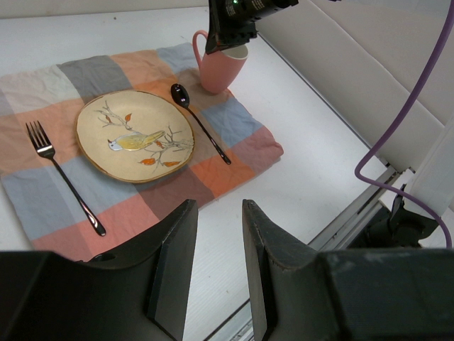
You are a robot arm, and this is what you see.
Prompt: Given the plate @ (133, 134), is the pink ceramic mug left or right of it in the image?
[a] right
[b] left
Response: [a] right

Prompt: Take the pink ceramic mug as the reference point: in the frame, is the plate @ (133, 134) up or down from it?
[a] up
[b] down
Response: [b] down

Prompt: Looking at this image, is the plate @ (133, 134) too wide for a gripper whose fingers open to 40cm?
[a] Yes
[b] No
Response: [b] No

